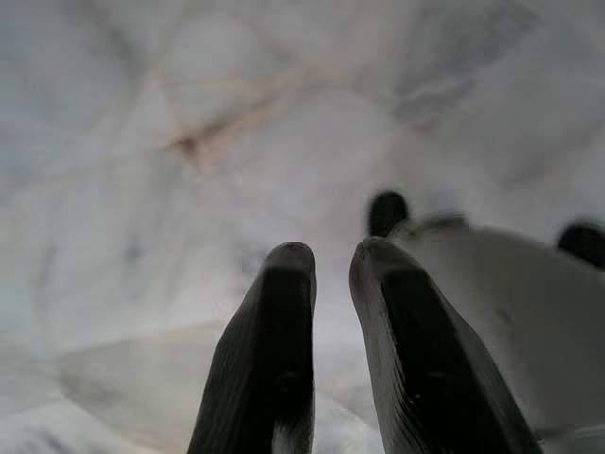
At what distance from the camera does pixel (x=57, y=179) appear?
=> 80.2 cm.
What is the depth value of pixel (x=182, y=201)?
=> 70.7 cm.
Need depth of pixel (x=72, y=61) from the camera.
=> 80.4 cm.
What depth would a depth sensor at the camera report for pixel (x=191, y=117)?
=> 69.3 cm.
